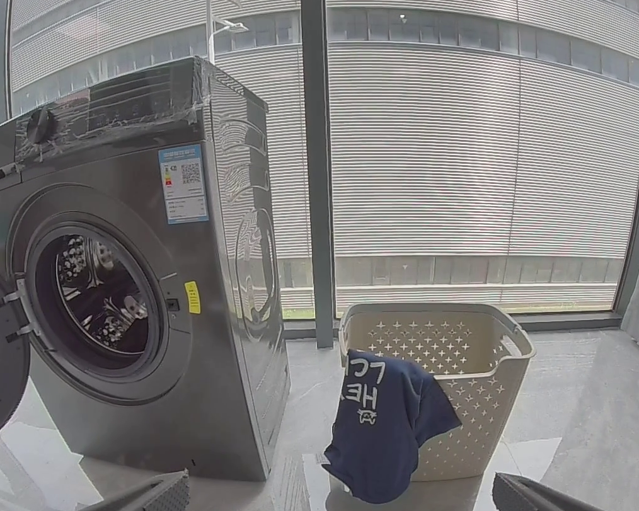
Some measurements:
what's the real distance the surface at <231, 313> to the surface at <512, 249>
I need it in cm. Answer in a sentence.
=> The surface at <231, 313> and the surface at <512, 249> are 119.9 cm apart.
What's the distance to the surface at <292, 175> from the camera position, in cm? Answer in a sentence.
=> Measured from the camera, the surface at <292, 175> is 116.7 cm away.
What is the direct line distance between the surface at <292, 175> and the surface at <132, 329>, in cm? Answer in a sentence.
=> The distance of the surface at <292, 175> from the surface at <132, 329> is about 73.5 cm.
